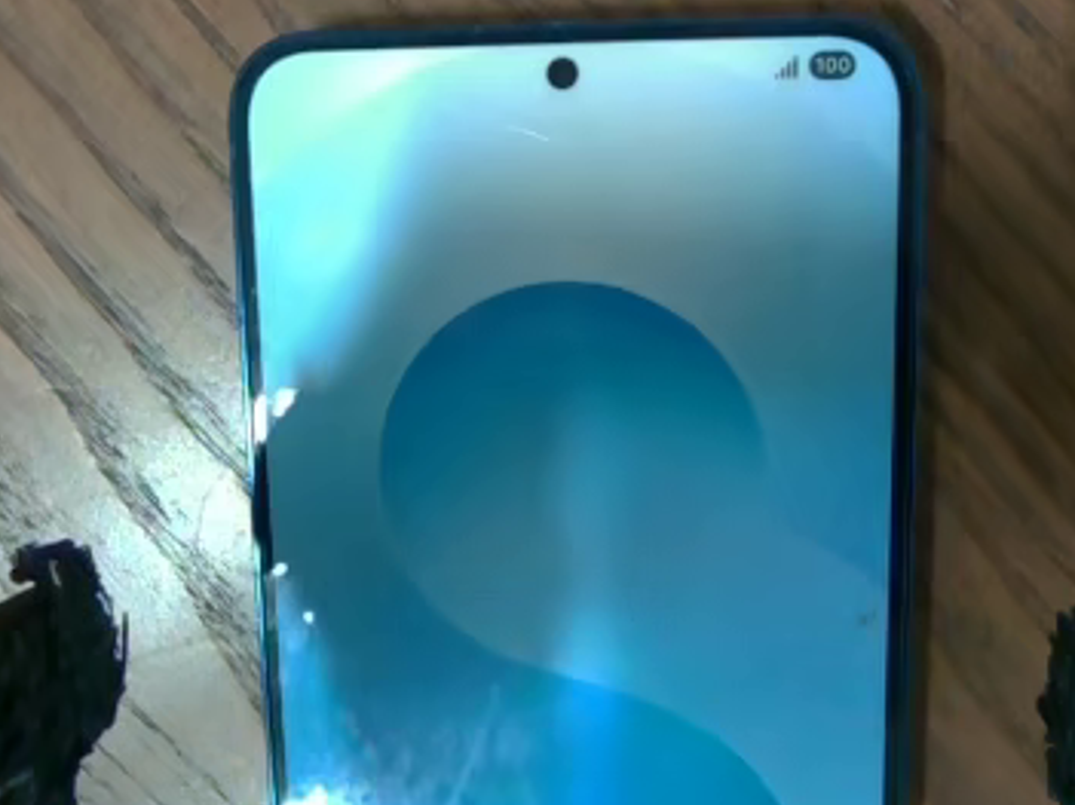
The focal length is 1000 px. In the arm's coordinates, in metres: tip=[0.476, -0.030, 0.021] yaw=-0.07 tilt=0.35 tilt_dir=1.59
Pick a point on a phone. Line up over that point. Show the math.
Phone: at (583, 212)
Going straight down, the gripper lands at: (579, 574)
Offset right in the image: about 0.001 m
Offset up in the image: about 0.041 m
Image right, in the arm's axes = (cos(yaw), sin(yaw)) = (cos(-0.07), sin(-0.07)) = (0.998, -0.070)
Image up, in the arm's axes = (-sin(yaw), cos(yaw)) = (0.070, 0.998)
Move = offset right * image right + offset up * image up = 0.001 * (0.998, -0.070) + 0.041 * (0.070, 0.998) = (0.004, 0.041) m
Target = tip + move = (0.476, -0.030) + (0.004, 0.041) = (0.480, 0.011) m
Length of the move = sqrt(0.004^2 + 0.041^2) = 0.041 m
Lined up already (within 0.02 m)? 0.041 >= 0.02, so no
